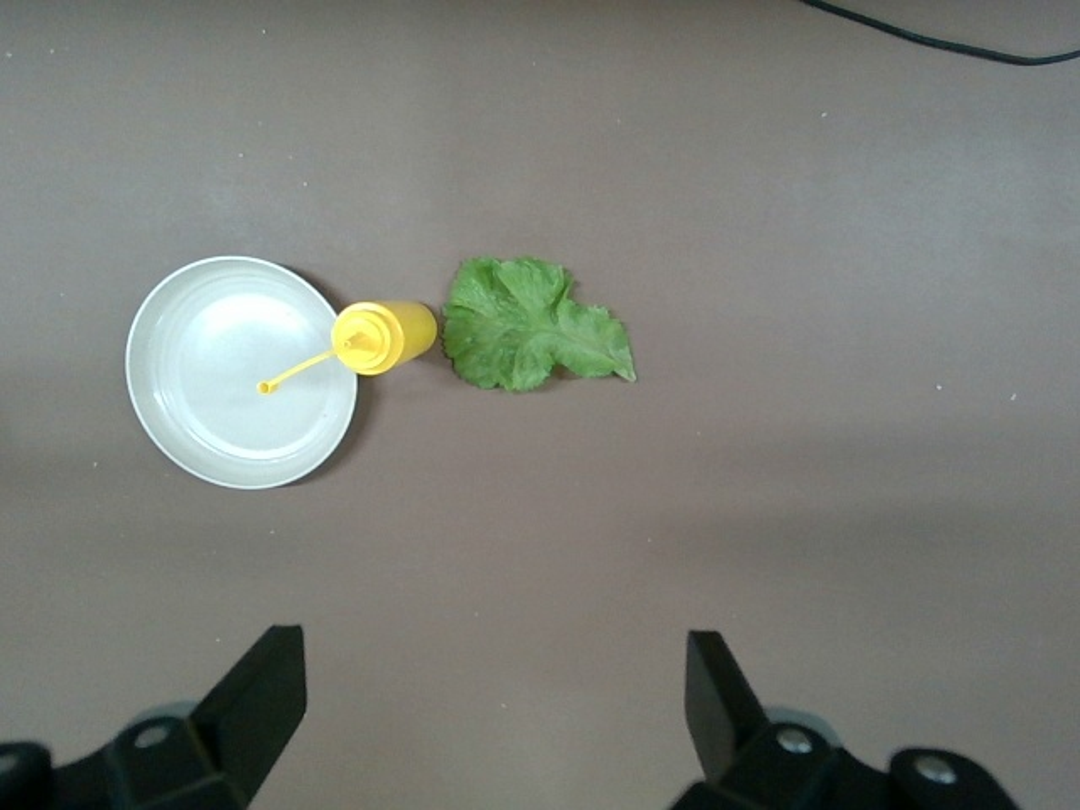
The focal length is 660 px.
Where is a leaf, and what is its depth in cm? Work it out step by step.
Position in the image: (515, 324)
Opposite edges: (446, 324), (621, 324)
Span in pixels = 621 − 446 = 175 px
Physical span ≈ 14.8 cm
Depth = focal length × physical span / span in pixels = 660 × 14.8 / 175 = 55.8 cm
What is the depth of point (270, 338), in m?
0.562
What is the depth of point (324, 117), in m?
0.536
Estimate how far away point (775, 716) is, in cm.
61.2
